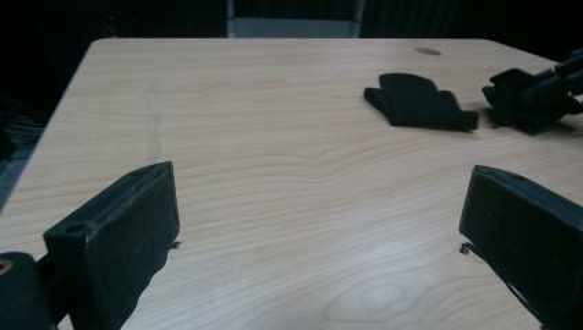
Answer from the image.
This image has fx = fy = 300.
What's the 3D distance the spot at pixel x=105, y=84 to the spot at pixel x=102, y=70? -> approximately 46 millimetres
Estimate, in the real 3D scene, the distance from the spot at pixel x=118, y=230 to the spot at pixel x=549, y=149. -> approximately 371 millimetres
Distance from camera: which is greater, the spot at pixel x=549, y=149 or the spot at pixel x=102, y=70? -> the spot at pixel x=102, y=70
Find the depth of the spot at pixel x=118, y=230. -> approximately 62 millimetres
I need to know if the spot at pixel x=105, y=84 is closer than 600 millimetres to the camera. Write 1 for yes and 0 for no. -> 1
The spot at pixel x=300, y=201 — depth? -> approximately 200 millimetres
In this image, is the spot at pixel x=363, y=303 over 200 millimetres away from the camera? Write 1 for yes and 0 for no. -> 0
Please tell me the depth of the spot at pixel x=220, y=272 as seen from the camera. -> approximately 153 millimetres
